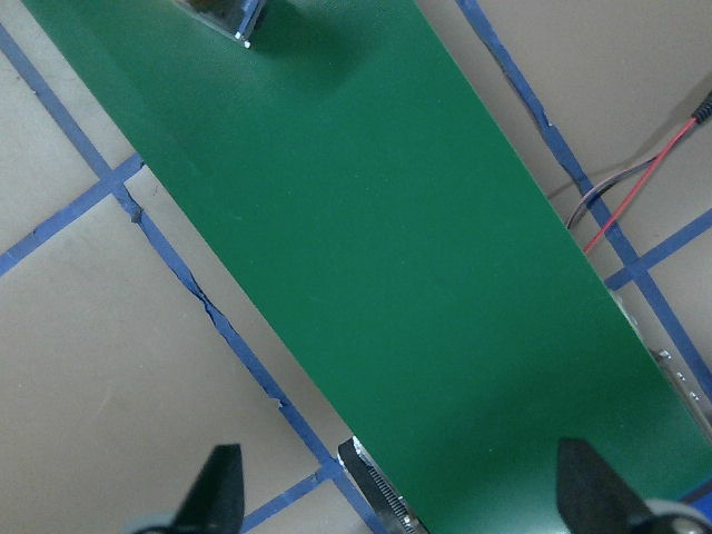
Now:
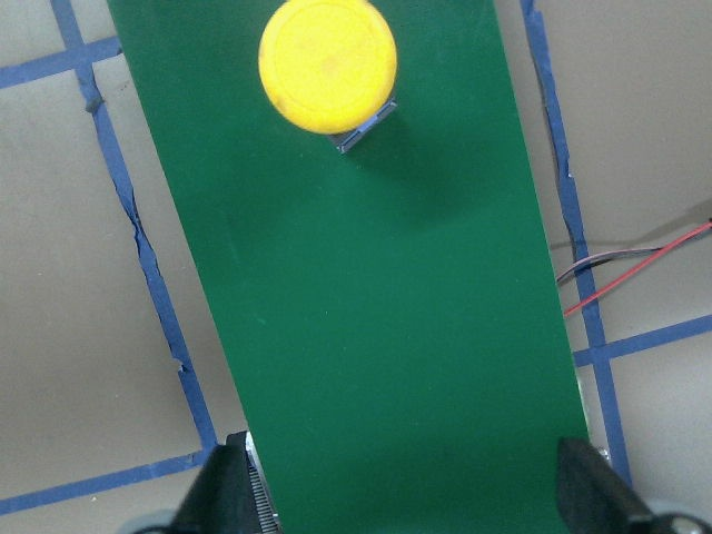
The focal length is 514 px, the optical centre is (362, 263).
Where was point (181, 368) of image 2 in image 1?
[281, 404]
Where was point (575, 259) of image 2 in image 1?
[582, 194]
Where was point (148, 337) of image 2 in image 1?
[245, 388]
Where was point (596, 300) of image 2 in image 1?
[615, 222]
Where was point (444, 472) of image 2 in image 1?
[528, 415]
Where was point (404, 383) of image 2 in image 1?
[467, 352]
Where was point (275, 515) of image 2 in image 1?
[400, 498]
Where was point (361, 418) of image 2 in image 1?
[441, 394]
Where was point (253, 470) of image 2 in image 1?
[369, 467]
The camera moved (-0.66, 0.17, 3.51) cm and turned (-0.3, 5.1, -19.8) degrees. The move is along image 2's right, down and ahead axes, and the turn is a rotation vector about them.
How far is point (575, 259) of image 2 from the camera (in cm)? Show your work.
Same point in image 1: (582, 194)
Lens distortion: small
With the camera's turn undone = (582, 194) rotated by (0.3, -5.1, 19.8) degrees = (541, 262)
Parallax in x = 541 - 575 = -34 px
Pixels from centre = 541 - 362 = 179 px
Depth = (focal length * move right - pixels from centre * move ahead) / parallax = (514 * (-0.66) - 179 * 3.51) / (-34) = (-339.24 - 628.29) / (-34) = -967.53 / (-34) = 28.5 cm
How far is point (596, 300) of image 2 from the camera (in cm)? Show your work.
Same point in image 1: (615, 222)
Lens distortion: small
With the camera's turn undone = (615, 222) rotated by (0.3, -5.1, 19.8) degrees = (561, 298)
Parallax in x = 561 - 596 = -35 px
Pixels from centre = 561 - 362 = 199 px
Depth = (focal length * move right - pixels from centre * move ahead) / parallax = (514 * (-0.66) - 199 * 3.51) / (-35) = (-339.24 - 698.49) / (-35) = -1037.73 / (-35) = 29.6 cm
